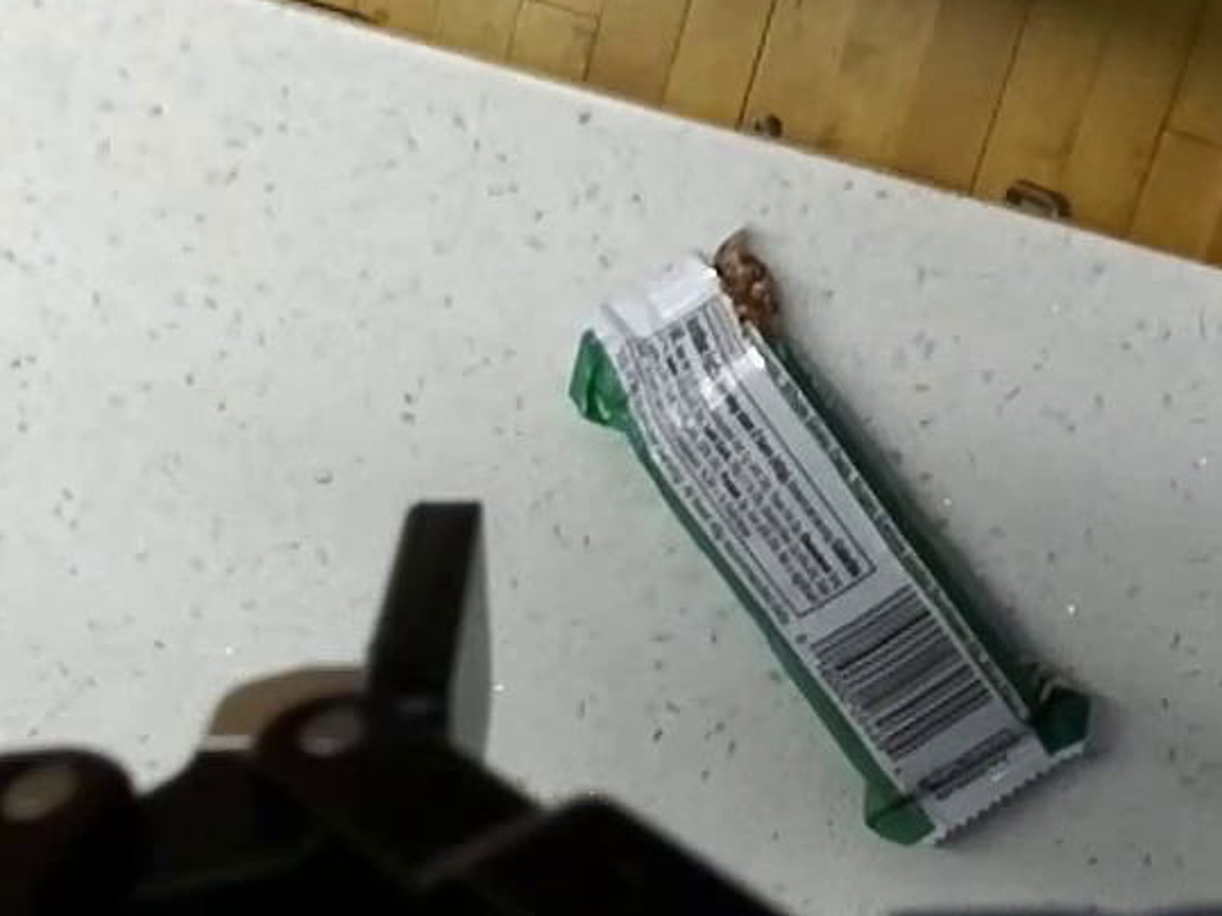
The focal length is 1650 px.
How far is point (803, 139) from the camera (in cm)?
119.8
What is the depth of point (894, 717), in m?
0.342
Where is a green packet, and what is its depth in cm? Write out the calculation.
Position in the image: (944, 710)
Edges: (646, 287), (1003, 798)
Span in the image = sqrt((1003 - 646)**2 + (798 - 287)**2) = 623 px
True span ~ 13.2 cm
Depth = focal length * true span / span in the image = 1650 * 13.2 / 623 = 35.0 cm
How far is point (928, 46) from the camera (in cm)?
117.9
